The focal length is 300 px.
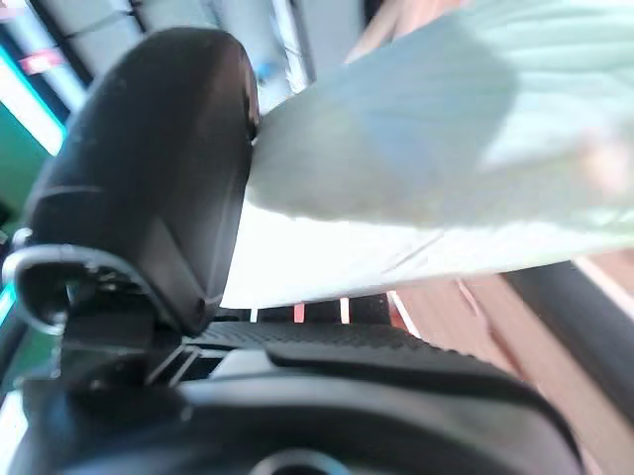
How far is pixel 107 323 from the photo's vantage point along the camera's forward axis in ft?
0.161

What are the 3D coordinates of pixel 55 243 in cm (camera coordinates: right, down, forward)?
(-3.4, 0.1, 4.4)

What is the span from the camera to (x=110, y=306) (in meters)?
0.050

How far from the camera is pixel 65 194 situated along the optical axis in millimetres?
47

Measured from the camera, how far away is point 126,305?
0.050m

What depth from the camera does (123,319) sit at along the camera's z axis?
0.162 ft

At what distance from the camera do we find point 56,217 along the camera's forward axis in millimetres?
46

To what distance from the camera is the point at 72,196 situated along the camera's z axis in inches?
1.84

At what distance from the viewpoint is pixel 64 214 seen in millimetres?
46
